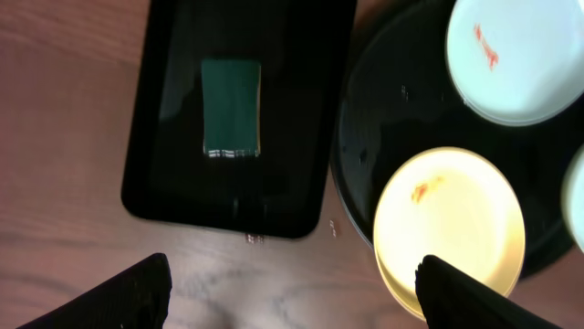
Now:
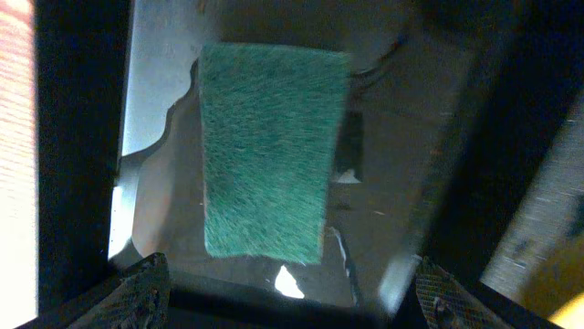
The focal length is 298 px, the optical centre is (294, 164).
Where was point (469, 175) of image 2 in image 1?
[325, 116]
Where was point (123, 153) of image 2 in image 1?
[159, 120]
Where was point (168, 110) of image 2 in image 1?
[182, 97]
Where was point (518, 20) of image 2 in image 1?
[329, 50]
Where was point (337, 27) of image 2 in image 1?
[256, 57]
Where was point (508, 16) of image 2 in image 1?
[325, 49]
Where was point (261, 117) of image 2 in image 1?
[226, 87]
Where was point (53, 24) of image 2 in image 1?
[146, 55]
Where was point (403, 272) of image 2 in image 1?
[307, 175]
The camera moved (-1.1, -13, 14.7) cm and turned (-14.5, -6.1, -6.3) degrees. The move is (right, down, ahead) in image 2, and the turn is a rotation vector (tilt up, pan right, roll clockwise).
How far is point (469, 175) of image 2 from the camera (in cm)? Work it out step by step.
In image 1: (325, 116)
Lens distortion: small
Without the rotation = (325, 116) rotated by (14.5, 6.1, 6.3) degrees = (371, 38)
Disparity in y = 38 - 175 = -137 px
Pixels from centre = 38 - 164 = -126 px
Depth = (focal length * move down - pixels from centre * move ahead) / disparity = (298 * (-13) - (-126) * 14.7) / (-137) = (-3874 - (-1852.2)) / (-137) = -2021.8 / (-137) = 14.8 cm
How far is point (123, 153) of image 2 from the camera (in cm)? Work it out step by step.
In image 1: (159, 120)
Lens distortion: small
Without the rotation = (159, 120) rotated by (14.5, 6.1, 6.3) degrees = (197, 28)
Disparity in y = 28 - 153 = -125 px
Pixels from centre = 28 - 164 = -136 px
Depth = (focal length * move down - pixels from centre * move ahead) / disparity = (298 * (-13) - (-136) * 14.7) / (-125) = (-3874 - (-1999.2)) / (-125) = -1874.8 / (-125) = 15.0 cm
